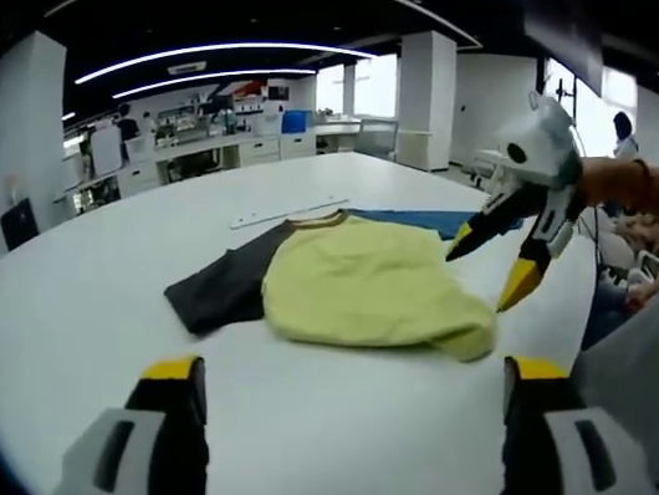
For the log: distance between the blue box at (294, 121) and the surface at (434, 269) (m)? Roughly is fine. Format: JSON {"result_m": 2.61}
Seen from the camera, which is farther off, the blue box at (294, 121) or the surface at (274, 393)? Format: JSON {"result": "blue box at (294, 121)"}
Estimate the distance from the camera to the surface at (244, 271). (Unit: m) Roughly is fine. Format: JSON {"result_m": 0.37}
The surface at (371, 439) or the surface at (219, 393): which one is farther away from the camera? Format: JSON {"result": "surface at (219, 393)"}
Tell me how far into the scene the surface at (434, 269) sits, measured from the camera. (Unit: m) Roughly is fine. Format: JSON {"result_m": 0.37}
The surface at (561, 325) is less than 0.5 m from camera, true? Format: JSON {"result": true}
